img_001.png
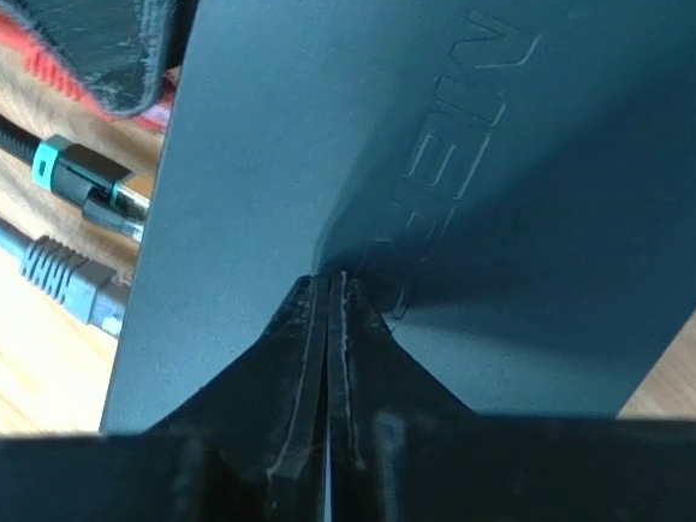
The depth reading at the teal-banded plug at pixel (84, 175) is 17.7 cm.
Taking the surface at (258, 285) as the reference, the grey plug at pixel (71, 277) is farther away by 3.5 cm.
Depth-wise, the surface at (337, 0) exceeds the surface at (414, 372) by 2.7 cm.
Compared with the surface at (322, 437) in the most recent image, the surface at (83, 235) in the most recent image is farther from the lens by 11.3 cm.
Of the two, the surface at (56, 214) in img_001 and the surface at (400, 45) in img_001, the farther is the surface at (56, 214) in img_001.
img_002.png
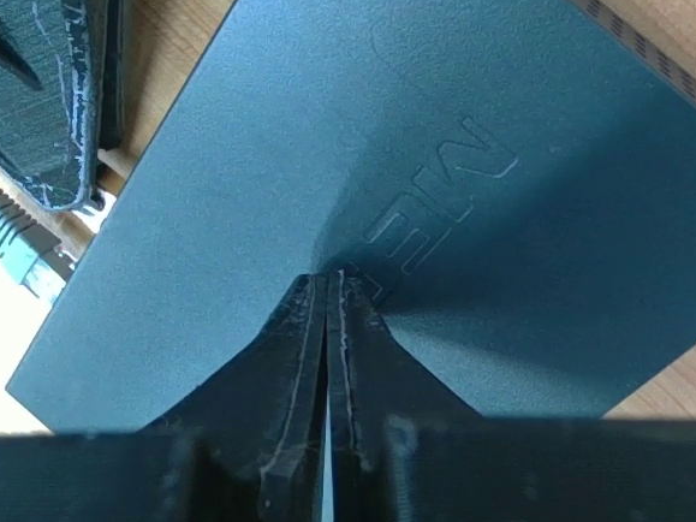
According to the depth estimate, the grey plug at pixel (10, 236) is 19.3 cm from the camera.
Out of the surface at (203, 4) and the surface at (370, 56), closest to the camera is the surface at (370, 56).
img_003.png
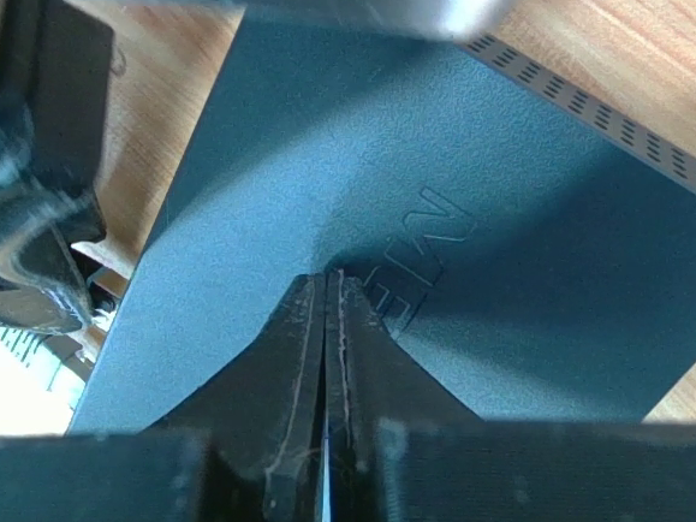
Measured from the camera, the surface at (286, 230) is 14.9 cm away.
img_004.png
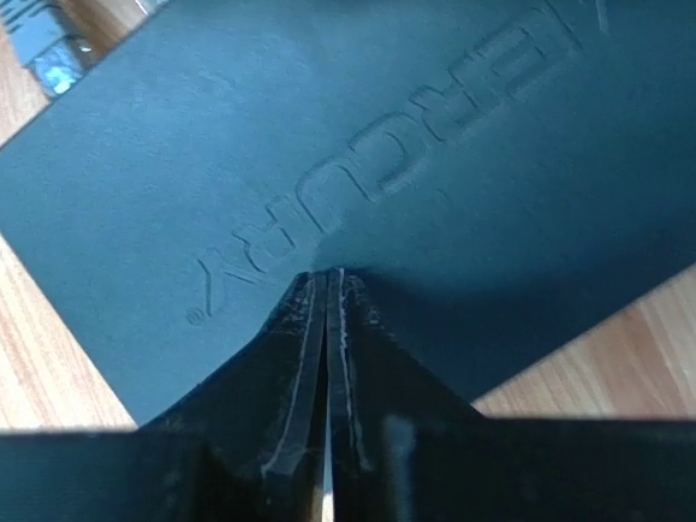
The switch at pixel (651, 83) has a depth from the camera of 13.8 cm.
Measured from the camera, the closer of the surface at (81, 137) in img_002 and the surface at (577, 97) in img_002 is the surface at (577, 97) in img_002.
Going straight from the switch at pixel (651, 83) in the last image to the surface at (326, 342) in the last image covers 7.7 cm.
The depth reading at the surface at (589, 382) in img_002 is 14.4 cm.
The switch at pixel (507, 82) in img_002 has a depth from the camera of 12.4 cm.
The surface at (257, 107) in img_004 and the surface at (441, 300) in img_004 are 5.2 cm apart.
